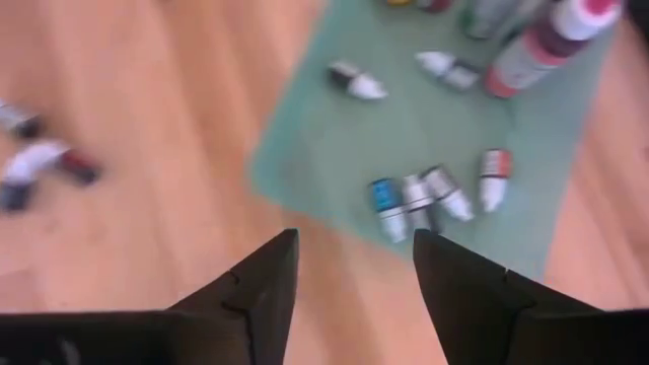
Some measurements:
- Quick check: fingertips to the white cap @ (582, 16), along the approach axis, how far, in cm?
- About 11.4 cm along the axis.
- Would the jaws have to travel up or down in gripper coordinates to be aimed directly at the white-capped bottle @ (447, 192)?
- Shift down.
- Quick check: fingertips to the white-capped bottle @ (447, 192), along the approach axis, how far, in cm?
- About 13.5 cm along the axis.
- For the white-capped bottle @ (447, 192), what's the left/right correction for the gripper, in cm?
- Just about 8.1 cm right.
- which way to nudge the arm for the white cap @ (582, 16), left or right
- Confirmed: right.
